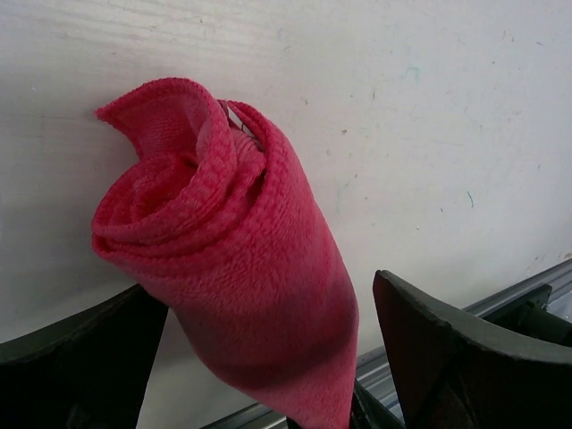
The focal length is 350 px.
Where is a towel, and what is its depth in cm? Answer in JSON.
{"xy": [215, 222], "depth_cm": 8.4}
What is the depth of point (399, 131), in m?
0.231
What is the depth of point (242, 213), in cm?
8.8
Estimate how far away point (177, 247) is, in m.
0.085
